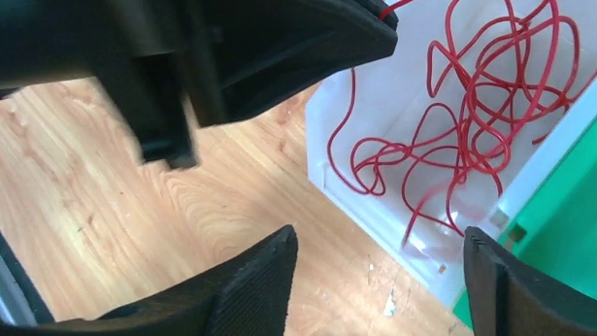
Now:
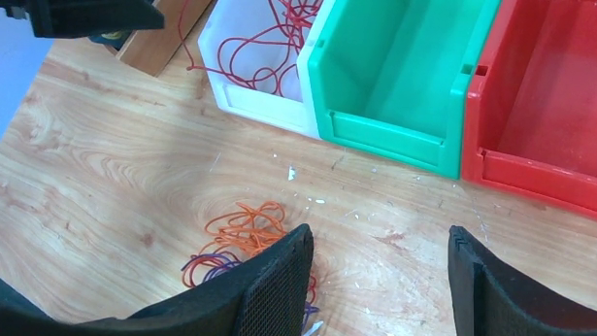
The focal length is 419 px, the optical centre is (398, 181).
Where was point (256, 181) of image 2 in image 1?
[338, 290]
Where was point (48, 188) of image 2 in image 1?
[72, 156]
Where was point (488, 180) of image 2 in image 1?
out of view
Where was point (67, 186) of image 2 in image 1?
[95, 166]
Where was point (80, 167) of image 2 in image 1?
[113, 147]
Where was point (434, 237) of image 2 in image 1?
out of view
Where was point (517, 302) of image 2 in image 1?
on the gripper
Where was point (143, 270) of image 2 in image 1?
hidden
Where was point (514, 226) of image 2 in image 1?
out of view
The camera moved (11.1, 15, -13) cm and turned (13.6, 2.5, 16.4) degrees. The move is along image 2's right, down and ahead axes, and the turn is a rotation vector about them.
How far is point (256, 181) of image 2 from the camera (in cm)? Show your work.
Match in image 1: (338, 290)
Lens distortion: small
Without the rotation = (338, 290) rotated by (-13.6, -2.5, -16.4) degrees = (364, 423)
Disparity in y = 423 - 181 = 242 px
Pixels from centre = 423 - 181 = 242 px
Depth = (focal length · move down - pixels from centre · move ahead) / disparity = (419 · 15 - 242 · (-13)) / 242 = (6285 - (-3146)) / 242 = 9431 / 242 = 39.0 cm
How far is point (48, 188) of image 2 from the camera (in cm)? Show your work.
Match in image 1: (72, 156)
Lens distortion: small
Without the rotation = (72, 156) rotated by (-13.6, -2.5, -16.4) degrees = (49, 360)
Disparity in y = 360 - 188 = 172 px
Pixels from centre = 360 - 181 = 179 px
Depth = (focal length · move down - pixels from centre · move ahead) / disparity = (419 · 15 - 179 · (-13)) / 172 = (6285 - (-2327)) / 172 = 8612 / 172 = 50.1 cm
